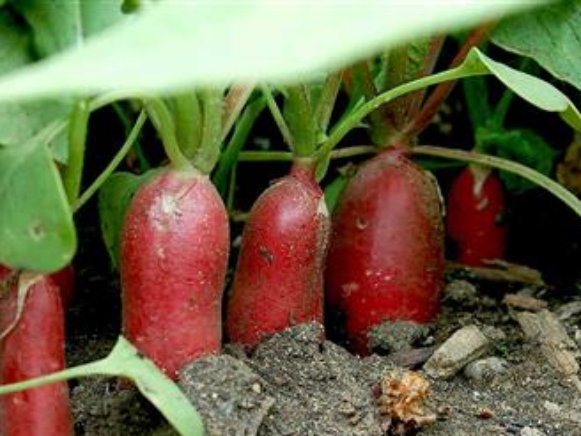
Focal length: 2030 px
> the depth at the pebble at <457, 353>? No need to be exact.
Around 515 mm
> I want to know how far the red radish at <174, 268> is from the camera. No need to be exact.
Around 469 mm
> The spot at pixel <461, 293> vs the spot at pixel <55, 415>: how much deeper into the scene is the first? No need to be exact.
Around 106 mm
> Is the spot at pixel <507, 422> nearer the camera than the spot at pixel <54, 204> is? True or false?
False
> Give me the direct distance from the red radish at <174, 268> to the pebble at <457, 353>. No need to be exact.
Around 85 mm
